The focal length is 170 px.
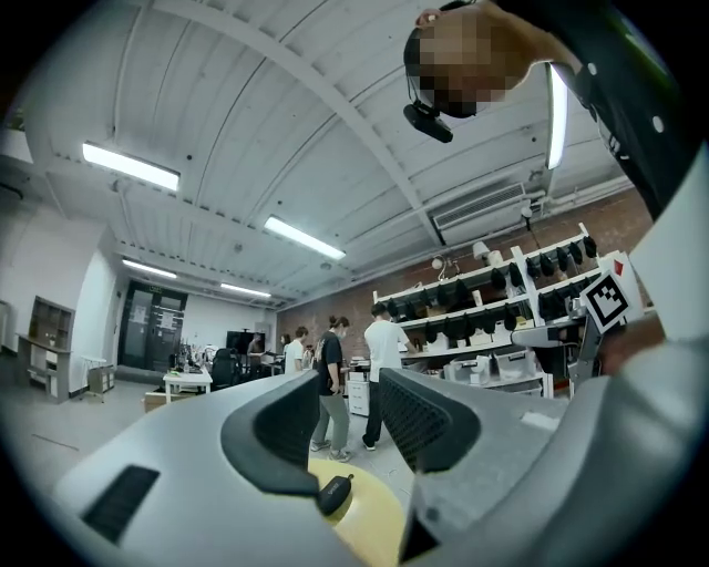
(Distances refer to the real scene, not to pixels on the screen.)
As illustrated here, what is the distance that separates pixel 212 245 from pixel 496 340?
454.6cm

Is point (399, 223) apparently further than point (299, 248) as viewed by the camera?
No

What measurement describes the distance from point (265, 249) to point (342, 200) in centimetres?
178.3

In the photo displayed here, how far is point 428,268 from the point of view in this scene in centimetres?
291.3

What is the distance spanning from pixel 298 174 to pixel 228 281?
3462 mm

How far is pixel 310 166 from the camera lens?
5.034 ft

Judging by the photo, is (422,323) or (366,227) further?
(366,227)

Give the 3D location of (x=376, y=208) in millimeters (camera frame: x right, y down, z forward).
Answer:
(308, -1077, 2196)

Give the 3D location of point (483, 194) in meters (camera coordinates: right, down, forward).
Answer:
(1.741, -1.237, 1.755)

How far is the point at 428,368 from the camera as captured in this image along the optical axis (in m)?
2.28

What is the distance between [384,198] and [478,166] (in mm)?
1254

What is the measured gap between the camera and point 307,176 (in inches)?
64.61

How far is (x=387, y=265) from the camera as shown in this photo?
3.45 metres

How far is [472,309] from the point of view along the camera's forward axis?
1725 mm

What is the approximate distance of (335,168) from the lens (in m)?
1.59

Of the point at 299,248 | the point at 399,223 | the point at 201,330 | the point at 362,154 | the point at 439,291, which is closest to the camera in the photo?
the point at 362,154

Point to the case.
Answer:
(335, 495)

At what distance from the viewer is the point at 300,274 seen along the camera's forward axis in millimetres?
3806
